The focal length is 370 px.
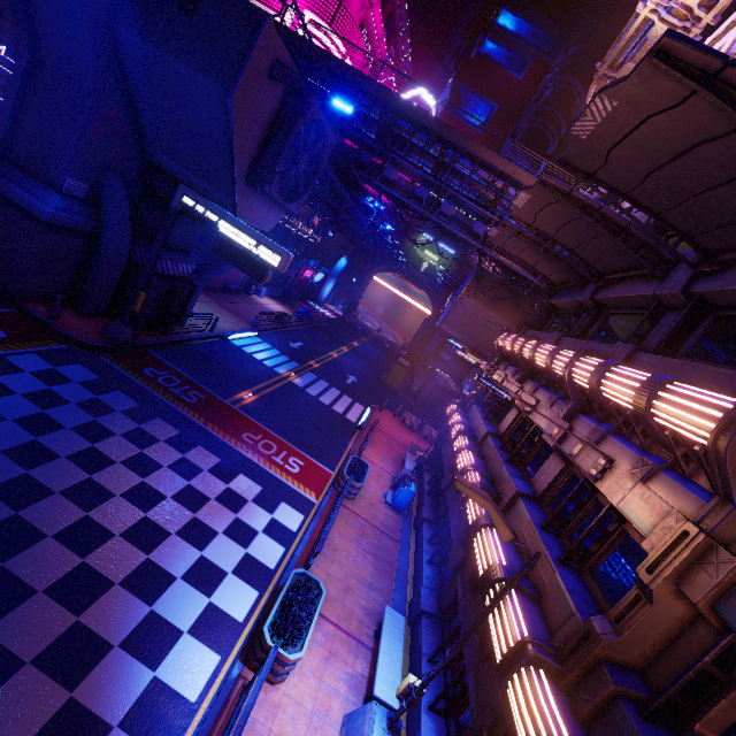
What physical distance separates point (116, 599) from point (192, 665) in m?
2.09

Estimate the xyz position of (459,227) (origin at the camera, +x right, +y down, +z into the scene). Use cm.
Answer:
(687, -1059, 2767)

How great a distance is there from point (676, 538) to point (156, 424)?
14.2 meters

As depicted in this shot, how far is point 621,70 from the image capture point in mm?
19094

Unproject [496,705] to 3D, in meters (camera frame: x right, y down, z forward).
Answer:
(2.27, 5.97, 6.51)

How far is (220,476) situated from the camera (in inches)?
496

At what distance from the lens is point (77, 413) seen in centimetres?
1154

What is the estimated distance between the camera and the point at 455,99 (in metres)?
65.7

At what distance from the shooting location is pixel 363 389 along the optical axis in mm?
31375

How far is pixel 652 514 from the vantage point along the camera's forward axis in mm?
5938

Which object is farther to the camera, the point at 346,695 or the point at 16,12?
the point at 16,12

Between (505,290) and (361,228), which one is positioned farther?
(361,228)

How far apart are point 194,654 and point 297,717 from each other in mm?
2445

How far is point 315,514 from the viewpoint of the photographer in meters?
13.4

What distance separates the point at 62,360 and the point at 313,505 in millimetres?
10544

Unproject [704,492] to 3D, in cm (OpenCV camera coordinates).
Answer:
(500, 185, 547)

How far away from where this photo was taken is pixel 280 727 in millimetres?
7184

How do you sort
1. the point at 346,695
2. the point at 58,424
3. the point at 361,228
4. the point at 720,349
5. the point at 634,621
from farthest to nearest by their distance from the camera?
1. the point at 361,228
2. the point at 58,424
3. the point at 346,695
4. the point at 720,349
5. the point at 634,621

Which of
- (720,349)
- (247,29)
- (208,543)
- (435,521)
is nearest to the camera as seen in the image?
(720,349)

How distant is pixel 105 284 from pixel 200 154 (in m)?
7.12

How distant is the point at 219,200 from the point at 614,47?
21527 mm

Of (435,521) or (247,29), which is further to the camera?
(435,521)

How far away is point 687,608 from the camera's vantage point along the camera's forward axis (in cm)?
491
